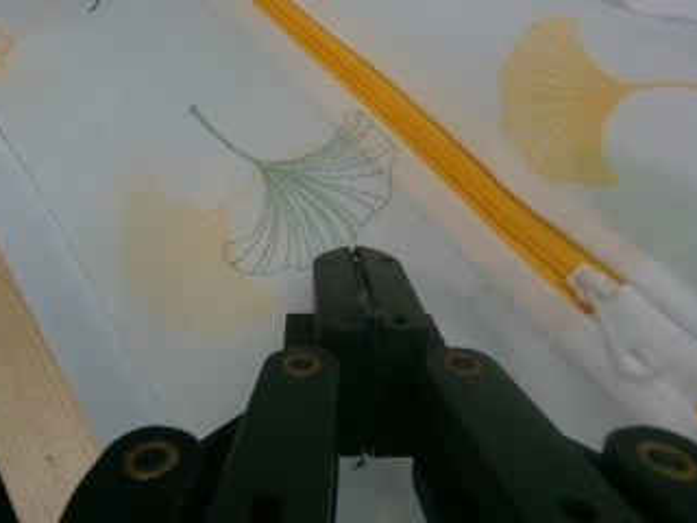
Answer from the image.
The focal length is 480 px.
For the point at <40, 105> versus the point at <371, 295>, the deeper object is the point at <40, 105>.
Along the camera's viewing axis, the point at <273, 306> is 111 millimetres out.
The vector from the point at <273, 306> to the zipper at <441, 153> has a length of 58 millimetres.
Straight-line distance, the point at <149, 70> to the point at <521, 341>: 130 millimetres.
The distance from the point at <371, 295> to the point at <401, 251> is 35 millimetres.
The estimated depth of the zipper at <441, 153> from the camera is 123 millimetres.
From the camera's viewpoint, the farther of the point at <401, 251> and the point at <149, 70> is the point at <149, 70>.
